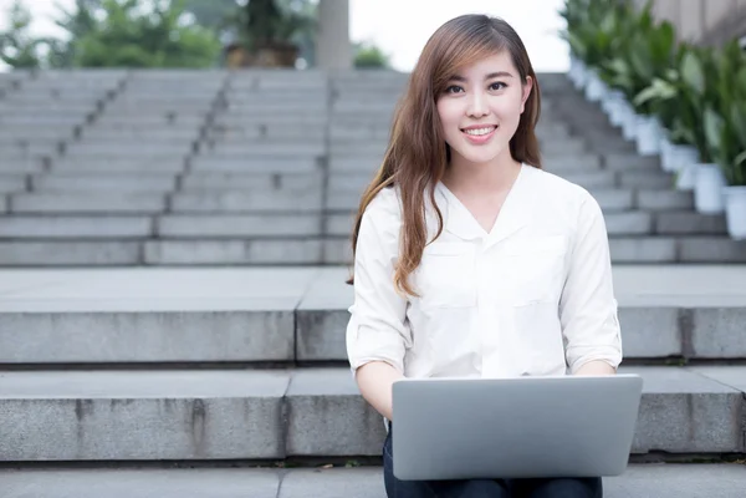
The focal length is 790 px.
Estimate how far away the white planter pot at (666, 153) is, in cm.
574.6
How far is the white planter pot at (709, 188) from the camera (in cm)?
500.0
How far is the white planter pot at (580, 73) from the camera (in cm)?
834.4
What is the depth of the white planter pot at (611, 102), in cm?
711.5
